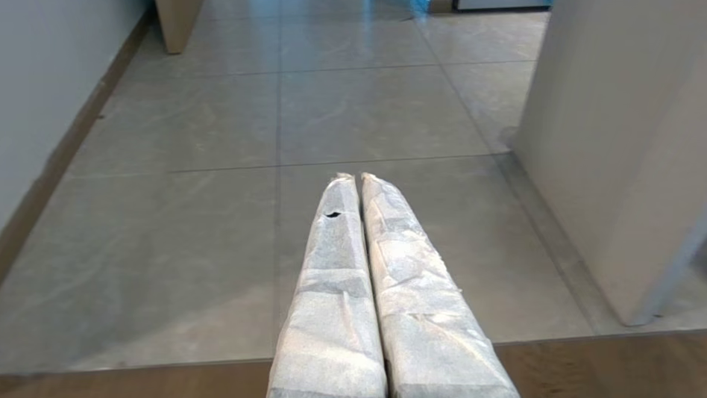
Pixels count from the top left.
What is the depth value of the spot at (208, 134)?
Options: 26.6 inches | 127.9 inches | 58.3 inches
Answer: 58.3 inches
In three-dimensional space, how far apart are the spot at (573, 319) and the spot at (208, 134)?
Options: 26.7 inches | 43.4 inches
Answer: 43.4 inches
Looking at this photo, what's the depth of the spot at (566, 251)?
Options: 149.8 inches | 24.1 inches | 44.3 inches | 81.5 inches
Answer: 44.3 inches
Could you estimate how far the spot at (488, 281) is from the camera?
Options: 26.9 inches | 41.2 inches | 63.2 inches
Answer: 41.2 inches
How much more distant than the spot at (33, 362) is the spot at (572, 11)?
Options: 30.7 inches | 9.9 inches | 5.6 inches | 17.4 inches
Answer: 9.9 inches
please estimate depth for the spot at (7, 186)
Options: 41.6 inches | 9.3 inches | 15.3 inches | 25.2 inches
Answer: 41.6 inches
The spot at (573, 319) is how far from the camera?
Options: 38.5 inches | 191.5 inches | 112.2 inches | 65.7 inches
Answer: 38.5 inches
